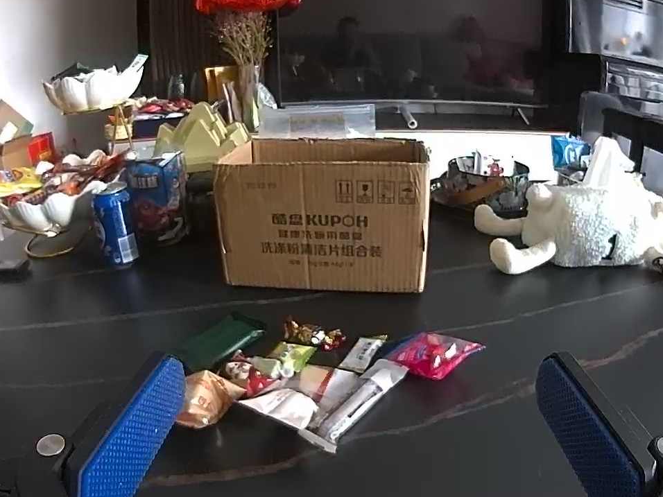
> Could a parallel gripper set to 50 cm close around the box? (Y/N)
Y.
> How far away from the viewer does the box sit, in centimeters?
44.4
